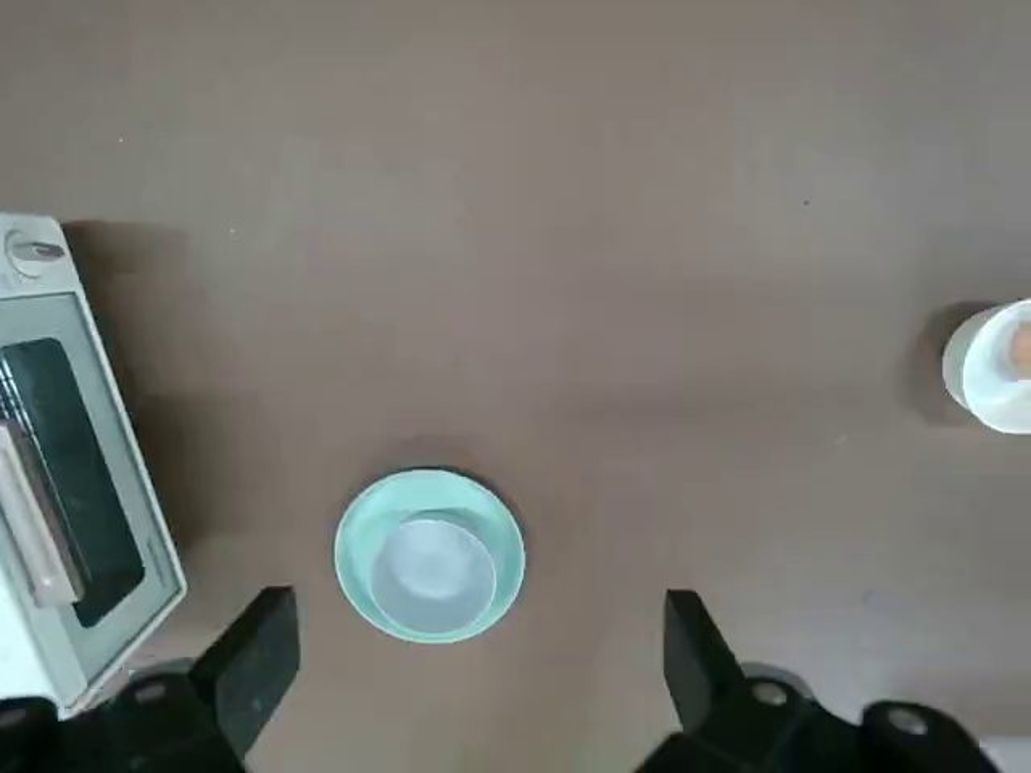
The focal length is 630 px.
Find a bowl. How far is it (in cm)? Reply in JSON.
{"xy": [991, 367], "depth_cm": 56.2}
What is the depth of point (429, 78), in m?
0.530
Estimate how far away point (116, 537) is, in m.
0.492
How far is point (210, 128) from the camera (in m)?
0.541
